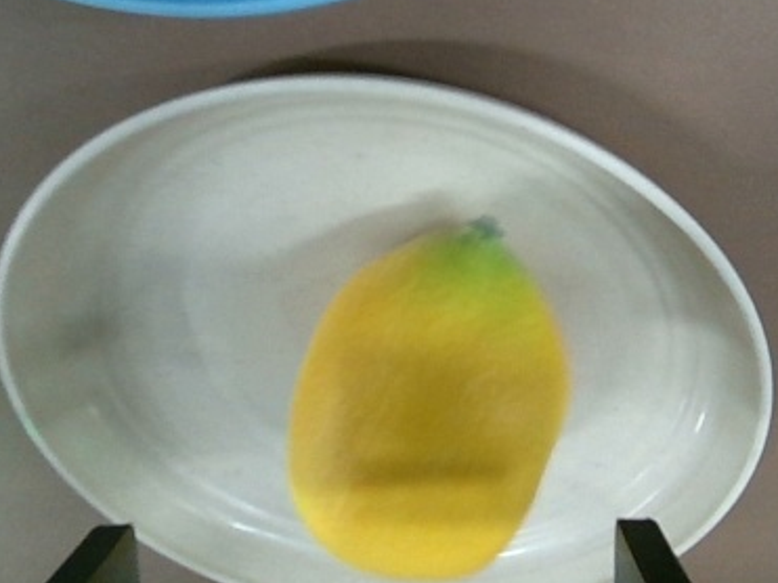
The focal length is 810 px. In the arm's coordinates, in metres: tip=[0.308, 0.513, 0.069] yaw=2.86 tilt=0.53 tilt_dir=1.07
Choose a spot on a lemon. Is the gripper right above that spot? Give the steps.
Lemon: pixel (428, 412)
Where the gripper would land: (388, 486)
Offset right in the image: about 0.008 m
Offset up in the image: about 0.014 m
Image right, in the arm's axes = (cos(yaw), sin(yaw)) = (cos(2.86), sin(2.86)) = (-0.961, 0.278)
Image up, in the arm's axes = (-sin(yaw), cos(yaw)) = (-0.278, -0.961)
Move = offset right * image right + offset up * image up = 0.008 * (-0.961, 0.278) + 0.014 * (-0.278, -0.961) = (-0.012, -0.011) m
Goal = tip + move = (0.308, 0.513) + (-0.012, -0.011) = (0.296, 0.502) m
Length of the move = sqrt((-0.012)^2 + (-0.011)^2) = 0.016 m
Lined up (within 0.02 m)? 0.016 < 0.02, so yes
